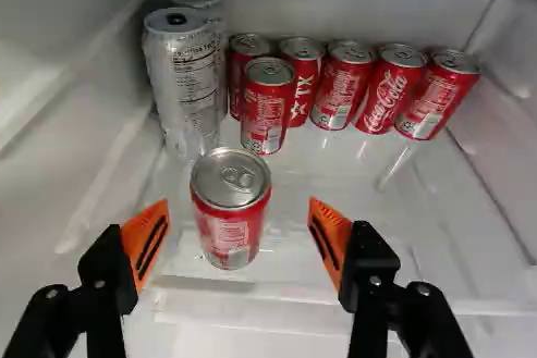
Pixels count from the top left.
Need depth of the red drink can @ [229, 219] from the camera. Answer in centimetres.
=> 17 cm
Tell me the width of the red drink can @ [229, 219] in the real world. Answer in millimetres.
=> 49 mm
